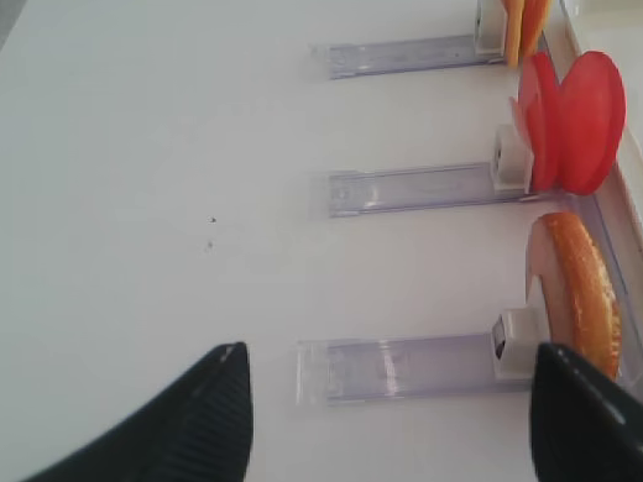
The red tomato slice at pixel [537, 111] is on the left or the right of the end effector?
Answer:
right
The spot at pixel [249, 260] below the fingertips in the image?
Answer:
no
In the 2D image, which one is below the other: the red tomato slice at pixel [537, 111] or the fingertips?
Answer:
the fingertips
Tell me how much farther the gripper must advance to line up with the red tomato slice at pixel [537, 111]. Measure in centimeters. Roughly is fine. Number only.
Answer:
24
